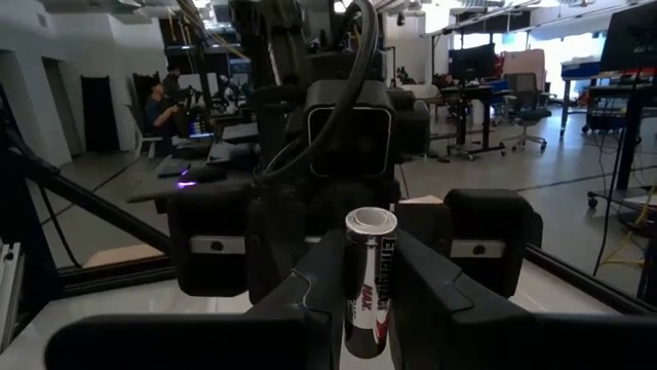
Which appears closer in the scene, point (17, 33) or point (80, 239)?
point (80, 239)

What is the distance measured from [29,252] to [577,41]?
21.854ft

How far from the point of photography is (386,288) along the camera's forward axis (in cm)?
9.6

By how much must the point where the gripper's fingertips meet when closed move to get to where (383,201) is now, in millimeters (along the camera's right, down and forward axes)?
(18, -10, 75)

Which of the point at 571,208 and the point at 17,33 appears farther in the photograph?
the point at 17,33

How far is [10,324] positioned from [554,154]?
5127 millimetres

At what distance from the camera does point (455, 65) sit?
446.0 centimetres

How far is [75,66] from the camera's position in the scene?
5162mm

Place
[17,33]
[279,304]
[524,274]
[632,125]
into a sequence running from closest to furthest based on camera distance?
[279,304] → [524,274] → [632,125] → [17,33]

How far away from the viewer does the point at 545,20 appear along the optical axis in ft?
17.141

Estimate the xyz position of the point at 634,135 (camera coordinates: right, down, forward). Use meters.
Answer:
(2.302, -0.394, 2.504)

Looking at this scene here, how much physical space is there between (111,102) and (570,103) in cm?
728.2

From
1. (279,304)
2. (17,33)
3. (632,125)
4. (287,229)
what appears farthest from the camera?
(17,33)

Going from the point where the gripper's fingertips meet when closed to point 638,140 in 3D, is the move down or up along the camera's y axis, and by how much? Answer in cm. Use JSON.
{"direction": "up", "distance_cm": 38.4}

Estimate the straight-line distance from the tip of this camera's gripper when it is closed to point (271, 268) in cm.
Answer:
6.0

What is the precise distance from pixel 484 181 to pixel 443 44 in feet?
9.638

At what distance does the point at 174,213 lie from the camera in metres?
0.172

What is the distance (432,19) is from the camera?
5356 millimetres

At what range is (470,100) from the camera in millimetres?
4579

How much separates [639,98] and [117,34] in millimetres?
6409

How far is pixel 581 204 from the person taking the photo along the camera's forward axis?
8.960 feet

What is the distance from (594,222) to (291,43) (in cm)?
284.8

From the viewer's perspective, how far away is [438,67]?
5.452 metres

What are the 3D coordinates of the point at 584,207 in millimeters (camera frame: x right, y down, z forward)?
(2058, 162, 2682)

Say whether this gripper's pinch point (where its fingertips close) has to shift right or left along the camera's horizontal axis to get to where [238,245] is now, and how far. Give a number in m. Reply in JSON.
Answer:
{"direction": "left", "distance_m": 0.058}

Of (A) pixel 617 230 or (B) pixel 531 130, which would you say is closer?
(A) pixel 617 230

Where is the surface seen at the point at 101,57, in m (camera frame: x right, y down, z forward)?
(-3.599, -2.034, 5.168)
